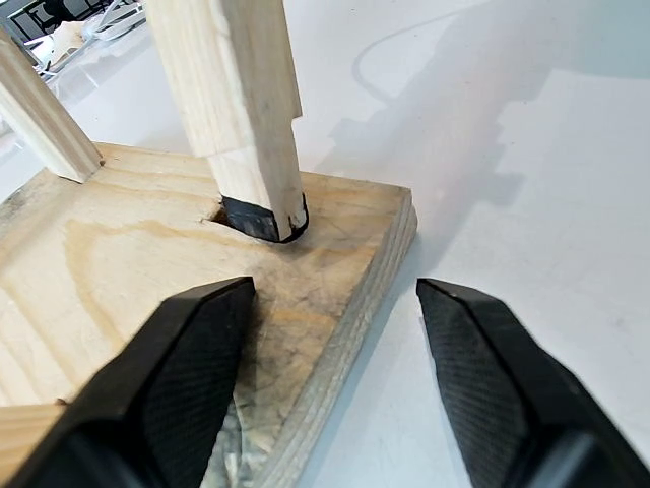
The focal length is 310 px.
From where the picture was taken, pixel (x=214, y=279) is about 0.107 m away.
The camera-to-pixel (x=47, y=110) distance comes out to 0.167 m.
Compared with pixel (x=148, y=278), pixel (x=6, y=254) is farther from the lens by 0.040 m.
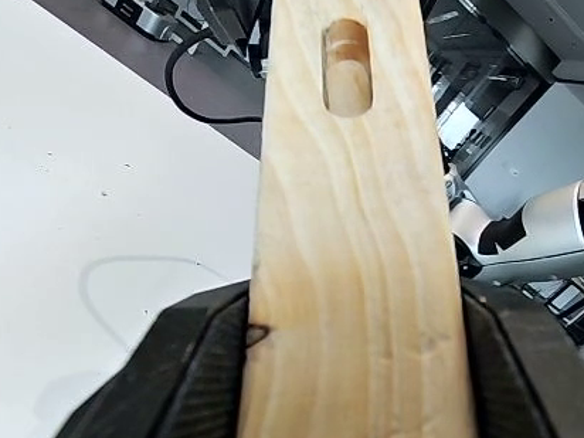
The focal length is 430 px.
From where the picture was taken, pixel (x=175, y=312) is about 0.074 m away.
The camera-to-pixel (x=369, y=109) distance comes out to 0.097 m.
